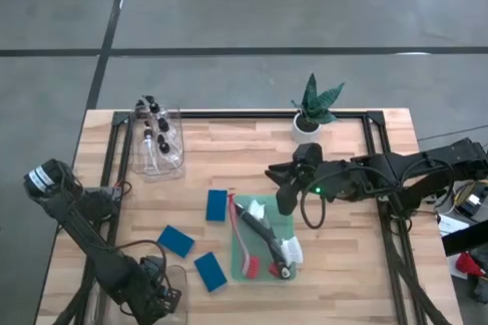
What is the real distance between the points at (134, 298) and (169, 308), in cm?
12.7
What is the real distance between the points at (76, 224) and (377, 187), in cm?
58.8
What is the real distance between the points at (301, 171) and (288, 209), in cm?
8.1
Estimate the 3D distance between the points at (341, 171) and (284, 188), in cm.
12.4
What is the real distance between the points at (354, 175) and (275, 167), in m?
0.216
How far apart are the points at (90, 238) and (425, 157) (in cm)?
67.8
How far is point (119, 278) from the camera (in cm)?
64.9
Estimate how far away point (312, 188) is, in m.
0.659
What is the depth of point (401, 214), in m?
0.908
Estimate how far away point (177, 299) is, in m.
0.777
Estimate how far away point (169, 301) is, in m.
0.772
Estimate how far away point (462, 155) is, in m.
0.617
